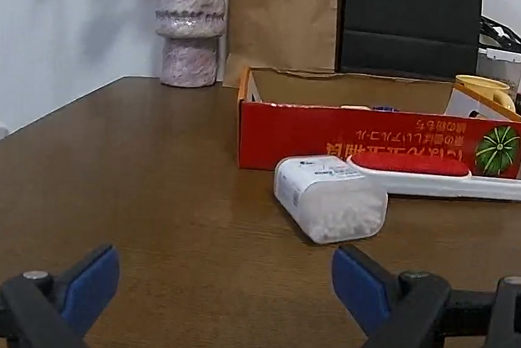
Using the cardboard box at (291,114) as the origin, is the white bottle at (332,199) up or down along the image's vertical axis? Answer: Down.
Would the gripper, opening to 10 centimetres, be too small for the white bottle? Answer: Nope.
